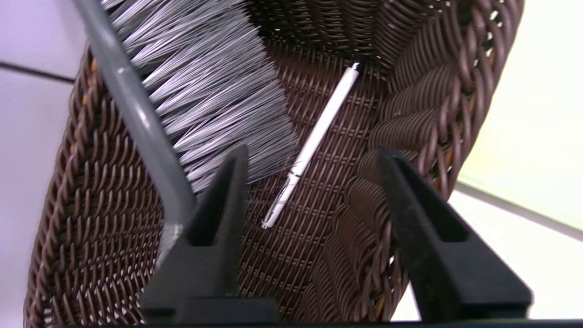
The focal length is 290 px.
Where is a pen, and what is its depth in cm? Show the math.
Location: (313, 145)
Opposite edges: (265, 229), (357, 62)
Size in pixels = sqrt((357 - 265)^2 + (229 - 62)^2) = 191 px
True size: about 14.3 cm
Distance = focal length * true size / size in pixels = 290 * 14.3 / 191 = 21.7 cm
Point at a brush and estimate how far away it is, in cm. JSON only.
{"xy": [205, 86], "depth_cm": 12.9}
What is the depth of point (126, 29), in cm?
12.1
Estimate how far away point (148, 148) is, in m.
0.123
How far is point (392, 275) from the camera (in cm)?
11.6
